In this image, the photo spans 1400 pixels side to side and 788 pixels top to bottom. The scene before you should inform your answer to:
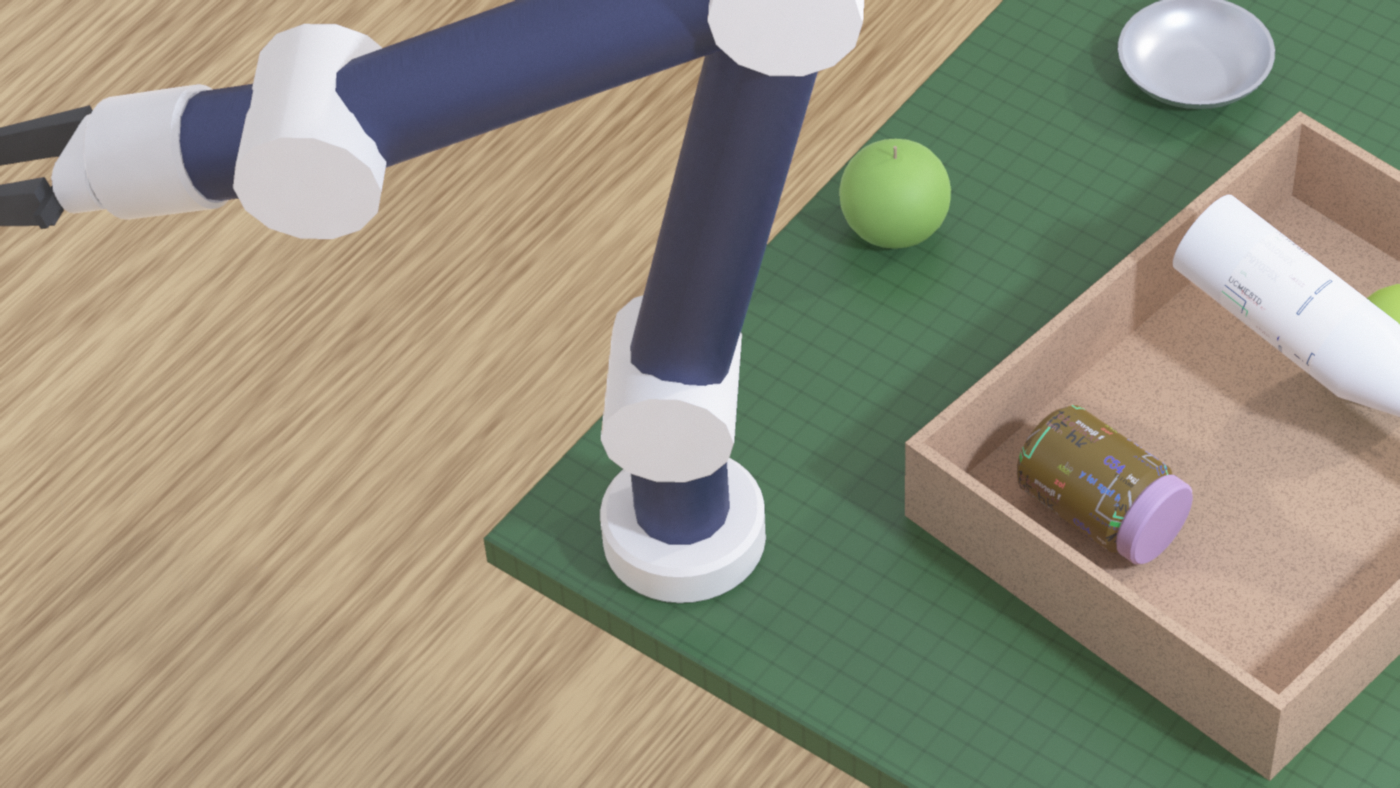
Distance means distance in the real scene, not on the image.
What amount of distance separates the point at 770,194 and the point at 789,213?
141.9 cm

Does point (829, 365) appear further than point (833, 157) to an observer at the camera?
No

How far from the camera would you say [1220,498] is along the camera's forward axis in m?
2.098

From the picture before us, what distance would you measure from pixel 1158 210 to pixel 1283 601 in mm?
348

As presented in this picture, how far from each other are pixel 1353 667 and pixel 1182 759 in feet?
0.386

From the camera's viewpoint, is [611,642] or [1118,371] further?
[611,642]

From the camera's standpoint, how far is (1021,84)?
2355 millimetres

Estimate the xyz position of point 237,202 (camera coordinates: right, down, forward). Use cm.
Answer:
(-46.9, -19.4, 327.5)

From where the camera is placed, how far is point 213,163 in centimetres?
176.5

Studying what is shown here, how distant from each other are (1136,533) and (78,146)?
694mm

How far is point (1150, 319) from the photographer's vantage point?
7.216 feet

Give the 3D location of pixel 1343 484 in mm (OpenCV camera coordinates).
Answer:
(419, 59, 2100)

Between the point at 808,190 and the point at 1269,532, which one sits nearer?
the point at 1269,532

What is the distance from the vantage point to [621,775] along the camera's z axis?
2.808 metres

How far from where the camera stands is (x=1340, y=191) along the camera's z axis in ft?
7.300

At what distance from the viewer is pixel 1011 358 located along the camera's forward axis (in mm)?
2088

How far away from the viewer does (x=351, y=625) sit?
292.6cm
